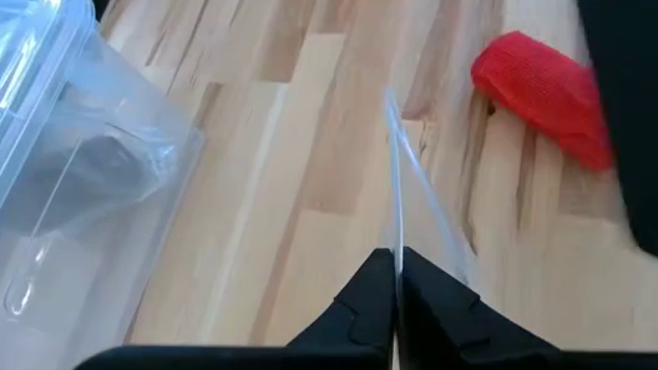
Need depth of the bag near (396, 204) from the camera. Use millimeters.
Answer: 284 mm
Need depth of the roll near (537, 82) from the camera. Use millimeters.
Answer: 253 mm
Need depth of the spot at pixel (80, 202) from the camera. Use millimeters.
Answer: 301 mm
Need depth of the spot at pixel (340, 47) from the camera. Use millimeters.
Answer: 352 mm
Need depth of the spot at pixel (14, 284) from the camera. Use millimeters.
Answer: 378 mm
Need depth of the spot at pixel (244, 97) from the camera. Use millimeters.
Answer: 366 mm
